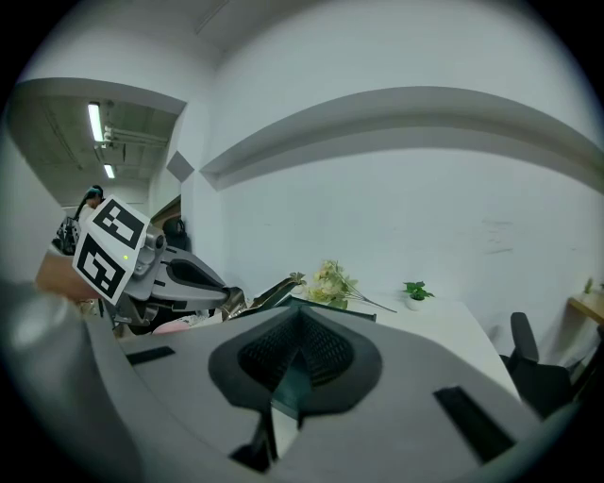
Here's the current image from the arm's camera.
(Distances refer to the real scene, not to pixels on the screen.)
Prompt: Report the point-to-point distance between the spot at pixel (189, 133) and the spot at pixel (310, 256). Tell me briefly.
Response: Estimated: 49.5 inches.

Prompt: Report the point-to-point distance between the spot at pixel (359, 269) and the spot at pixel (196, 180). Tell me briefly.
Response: Estimated: 47.8 inches.

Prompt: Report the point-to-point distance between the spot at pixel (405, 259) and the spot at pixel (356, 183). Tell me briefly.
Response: Estimated: 13.5 inches.

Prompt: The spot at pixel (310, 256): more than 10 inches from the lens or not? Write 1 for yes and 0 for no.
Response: 1

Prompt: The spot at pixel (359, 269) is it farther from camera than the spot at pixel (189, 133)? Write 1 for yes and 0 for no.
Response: 0

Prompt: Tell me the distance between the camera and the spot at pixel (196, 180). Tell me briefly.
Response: 34.7 inches, roughly.

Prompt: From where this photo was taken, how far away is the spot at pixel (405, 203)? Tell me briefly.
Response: 17.2 inches, roughly.

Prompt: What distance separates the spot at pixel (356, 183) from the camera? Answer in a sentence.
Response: It's about 20.4 inches away.

